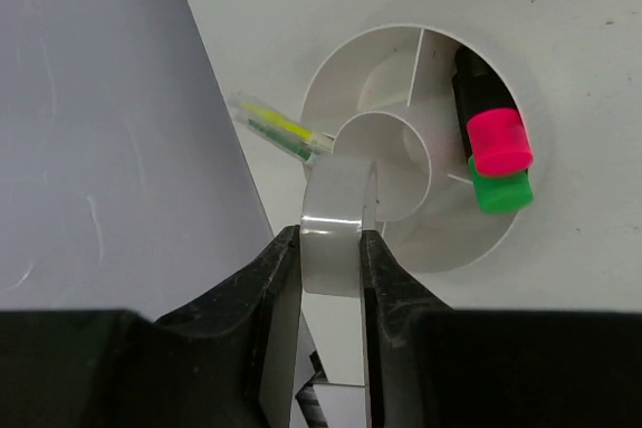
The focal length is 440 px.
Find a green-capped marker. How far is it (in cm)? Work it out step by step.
Pixel: (505, 193)
Edges: (474, 189), (526, 175)
Size in the image = √((526 − 474)² + (189 − 175)²) = 54 px
Actual size ≈ 2.5 cm
Distance = focal length × actual size ÷ size in the image = 440 × 2.5 ÷ 54 = 20.4 cm
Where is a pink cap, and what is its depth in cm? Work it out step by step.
Pixel: (497, 134)
Edges: (472, 149), (526, 136)
Size in the image = √((526 − 472)² + (149 − 136)²) = 56 px
Actual size ≈ 2.5 cm
Distance = focal length × actual size ÷ size in the image = 440 × 2.5 ÷ 56 = 19.6 cm
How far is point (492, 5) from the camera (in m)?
0.291
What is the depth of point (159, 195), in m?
0.429
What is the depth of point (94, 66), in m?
0.403
